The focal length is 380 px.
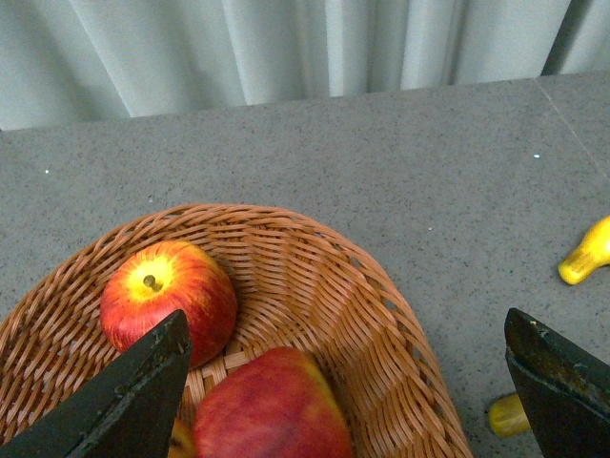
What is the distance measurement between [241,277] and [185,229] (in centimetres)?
4.9

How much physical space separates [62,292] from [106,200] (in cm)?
15.4

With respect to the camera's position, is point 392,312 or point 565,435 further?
point 392,312

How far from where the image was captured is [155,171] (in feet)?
1.258

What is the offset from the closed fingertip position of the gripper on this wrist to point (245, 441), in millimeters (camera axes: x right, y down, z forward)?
(-33, 61, 49)

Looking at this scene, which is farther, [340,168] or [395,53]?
[395,53]

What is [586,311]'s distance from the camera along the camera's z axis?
0.837ft

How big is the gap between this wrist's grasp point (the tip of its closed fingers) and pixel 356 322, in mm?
117

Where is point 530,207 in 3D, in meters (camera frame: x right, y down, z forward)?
(0.188, -0.022, 0.316)

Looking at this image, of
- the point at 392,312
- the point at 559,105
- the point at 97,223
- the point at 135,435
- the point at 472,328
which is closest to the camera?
the point at 135,435

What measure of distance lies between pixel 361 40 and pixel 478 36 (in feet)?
0.461

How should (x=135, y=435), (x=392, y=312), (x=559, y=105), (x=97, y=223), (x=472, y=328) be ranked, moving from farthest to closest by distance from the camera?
(x=559, y=105) > (x=97, y=223) > (x=472, y=328) > (x=392, y=312) > (x=135, y=435)

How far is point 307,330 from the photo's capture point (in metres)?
0.247

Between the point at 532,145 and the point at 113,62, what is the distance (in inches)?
16.95

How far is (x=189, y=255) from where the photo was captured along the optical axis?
0.214 meters

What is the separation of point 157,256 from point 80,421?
16.0 centimetres

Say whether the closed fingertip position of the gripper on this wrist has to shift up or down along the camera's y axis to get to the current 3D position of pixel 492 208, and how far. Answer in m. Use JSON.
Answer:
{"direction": "up", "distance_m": 0.043}

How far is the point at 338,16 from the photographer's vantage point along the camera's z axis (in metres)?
0.375

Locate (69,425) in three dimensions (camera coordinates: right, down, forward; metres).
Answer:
(-0.038, 0.031, 0.061)

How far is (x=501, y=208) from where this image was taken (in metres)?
0.317

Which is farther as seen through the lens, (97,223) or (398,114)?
(398,114)

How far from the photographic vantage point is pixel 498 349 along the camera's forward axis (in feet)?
0.797

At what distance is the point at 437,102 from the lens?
0.421 m

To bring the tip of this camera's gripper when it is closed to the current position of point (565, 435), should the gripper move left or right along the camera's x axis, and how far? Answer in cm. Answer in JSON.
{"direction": "right", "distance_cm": 4.5}

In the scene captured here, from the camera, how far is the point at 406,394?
180 mm

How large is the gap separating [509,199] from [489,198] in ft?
0.054

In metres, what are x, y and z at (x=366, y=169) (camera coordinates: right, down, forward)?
(0.058, -0.061, 0.359)
